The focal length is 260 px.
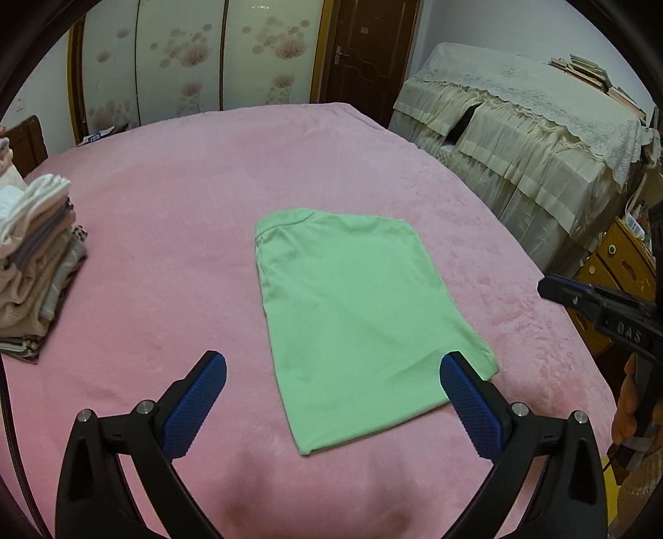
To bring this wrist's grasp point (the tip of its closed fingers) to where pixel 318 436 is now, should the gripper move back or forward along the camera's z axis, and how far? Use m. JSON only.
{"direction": "forward", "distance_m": 0.068}

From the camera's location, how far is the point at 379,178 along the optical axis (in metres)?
0.555

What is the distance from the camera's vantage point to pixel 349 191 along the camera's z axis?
0.500 meters

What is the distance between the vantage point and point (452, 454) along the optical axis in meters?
0.182

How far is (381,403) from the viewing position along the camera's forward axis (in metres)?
0.230

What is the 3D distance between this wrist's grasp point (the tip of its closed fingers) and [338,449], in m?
0.130

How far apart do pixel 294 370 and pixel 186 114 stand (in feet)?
7.084

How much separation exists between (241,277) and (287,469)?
23.7cm

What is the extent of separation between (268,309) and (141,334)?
0.526 ft

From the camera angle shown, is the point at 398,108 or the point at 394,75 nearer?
the point at 398,108

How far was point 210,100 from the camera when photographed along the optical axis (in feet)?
4.766

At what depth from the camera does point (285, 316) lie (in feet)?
0.942

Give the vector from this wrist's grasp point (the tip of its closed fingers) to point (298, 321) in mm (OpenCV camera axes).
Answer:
(-35, 12, 156)

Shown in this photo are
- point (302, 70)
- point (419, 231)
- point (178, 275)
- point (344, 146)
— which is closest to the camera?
point (178, 275)

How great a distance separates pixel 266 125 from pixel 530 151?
1.084 metres

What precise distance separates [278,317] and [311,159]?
18.69 inches

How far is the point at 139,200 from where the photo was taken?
0.428 meters

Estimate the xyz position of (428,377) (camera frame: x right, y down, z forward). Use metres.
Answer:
(0.105, 0.105, 0.244)

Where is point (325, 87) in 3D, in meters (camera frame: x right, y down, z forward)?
(-0.050, -1.983, 2.085)

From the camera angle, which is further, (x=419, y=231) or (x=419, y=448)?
(x=419, y=231)

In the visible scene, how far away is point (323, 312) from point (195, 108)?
2.091 metres

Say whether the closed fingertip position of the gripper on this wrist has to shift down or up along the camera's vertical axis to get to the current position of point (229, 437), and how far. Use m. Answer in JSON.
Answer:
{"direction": "down", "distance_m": 0.105}

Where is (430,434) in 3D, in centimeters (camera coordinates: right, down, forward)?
(9.6, 14.9, 19.8)

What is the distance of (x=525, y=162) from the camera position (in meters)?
0.749

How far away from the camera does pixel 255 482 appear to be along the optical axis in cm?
15.8

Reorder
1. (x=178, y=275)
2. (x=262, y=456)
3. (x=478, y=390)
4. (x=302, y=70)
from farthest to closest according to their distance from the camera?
(x=302, y=70) → (x=178, y=275) → (x=262, y=456) → (x=478, y=390)

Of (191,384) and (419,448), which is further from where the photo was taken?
(419,448)
